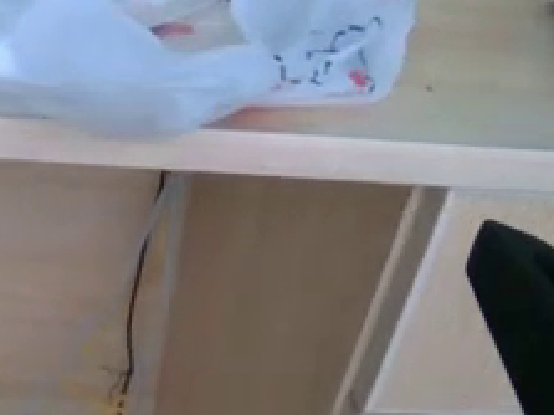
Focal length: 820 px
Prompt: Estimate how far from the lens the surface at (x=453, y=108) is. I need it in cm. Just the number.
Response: 37.2

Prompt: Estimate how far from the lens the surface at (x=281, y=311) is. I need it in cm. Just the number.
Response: 51.7

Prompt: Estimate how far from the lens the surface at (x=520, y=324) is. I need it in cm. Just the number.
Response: 12.5

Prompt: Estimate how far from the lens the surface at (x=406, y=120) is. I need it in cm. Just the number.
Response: 35.3

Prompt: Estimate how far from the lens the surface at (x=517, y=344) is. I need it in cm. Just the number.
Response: 12.6

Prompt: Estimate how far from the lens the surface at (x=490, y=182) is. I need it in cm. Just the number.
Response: 35.2

